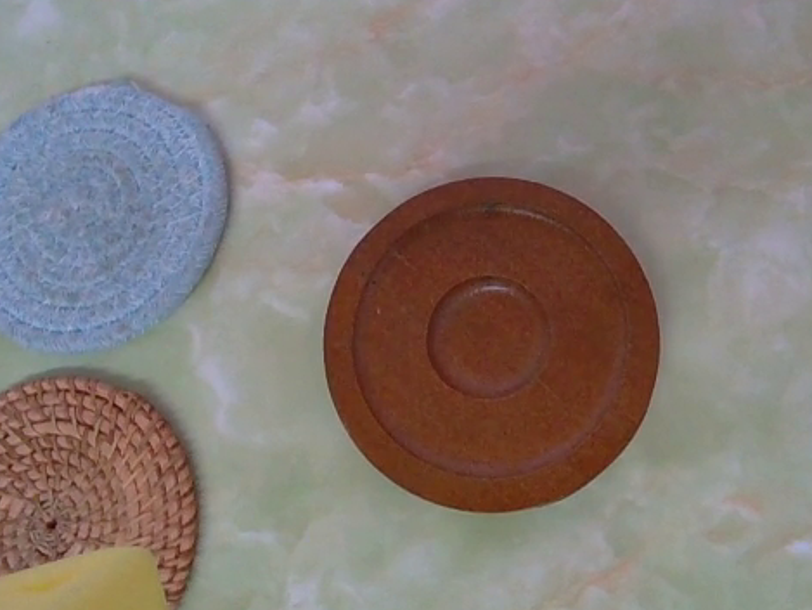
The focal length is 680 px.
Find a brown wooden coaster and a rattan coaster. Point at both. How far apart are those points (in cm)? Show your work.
Brown wooden coaster: pixel (494, 343), depth ≈ 22.3 cm
Rattan coaster: pixel (52, 482), depth ≈ 23.5 cm
Difference in the image plane ≈ 16.3 cm
Depth difference = 23.5 - 22.3 = 1.2 cm
Total distance = sqrt(difference in the image plane^2 + depth difference^2) = sqrt(16.3^2 + 1.2^2) = 16.3 cm
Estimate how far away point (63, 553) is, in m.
0.230
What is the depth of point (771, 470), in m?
0.210
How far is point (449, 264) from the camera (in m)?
0.227
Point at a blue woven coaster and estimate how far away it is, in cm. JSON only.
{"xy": [92, 217], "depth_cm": 25.1}
